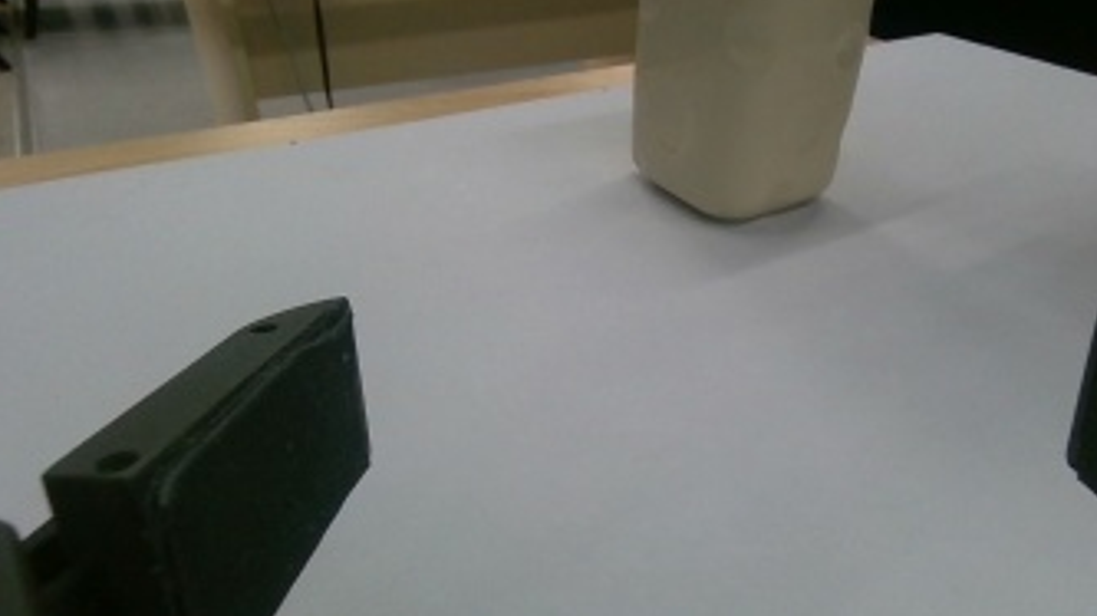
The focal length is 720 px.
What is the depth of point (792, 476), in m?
0.202
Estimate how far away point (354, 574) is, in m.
0.169
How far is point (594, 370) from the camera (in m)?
0.235
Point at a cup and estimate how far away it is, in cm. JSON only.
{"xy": [756, 1], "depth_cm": 26.6}
